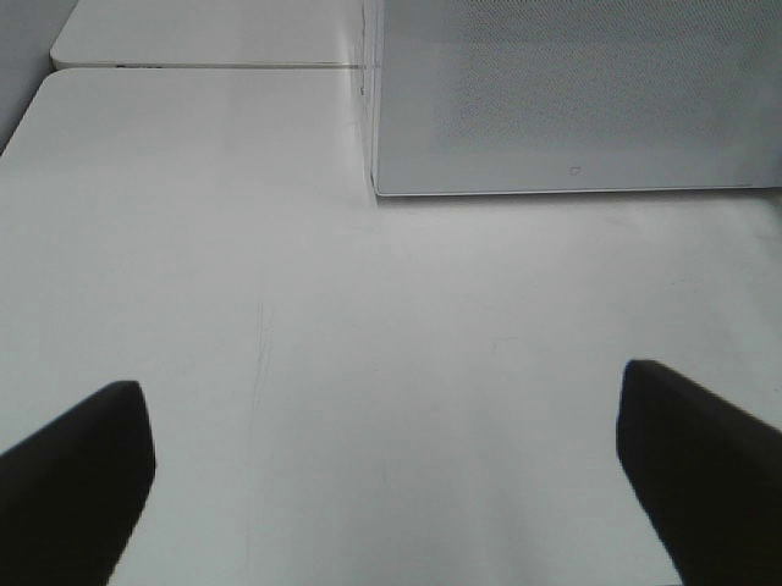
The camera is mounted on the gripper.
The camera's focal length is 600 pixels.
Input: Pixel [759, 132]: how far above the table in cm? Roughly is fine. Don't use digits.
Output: seven centimetres
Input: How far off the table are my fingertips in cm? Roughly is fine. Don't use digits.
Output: twenty-five centimetres
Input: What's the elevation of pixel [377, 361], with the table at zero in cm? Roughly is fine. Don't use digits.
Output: zero centimetres
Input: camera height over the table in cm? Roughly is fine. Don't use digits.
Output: thirty-six centimetres
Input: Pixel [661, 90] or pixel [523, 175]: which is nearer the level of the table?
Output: pixel [523, 175]
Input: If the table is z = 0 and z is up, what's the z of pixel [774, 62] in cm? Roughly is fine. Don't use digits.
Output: thirteen centimetres
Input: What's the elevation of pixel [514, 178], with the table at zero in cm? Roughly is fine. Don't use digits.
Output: three centimetres
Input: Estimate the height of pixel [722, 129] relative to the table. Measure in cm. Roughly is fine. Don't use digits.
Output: seven centimetres
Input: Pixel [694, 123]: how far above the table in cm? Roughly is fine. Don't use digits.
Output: eight centimetres
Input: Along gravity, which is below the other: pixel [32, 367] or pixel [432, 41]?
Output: pixel [32, 367]
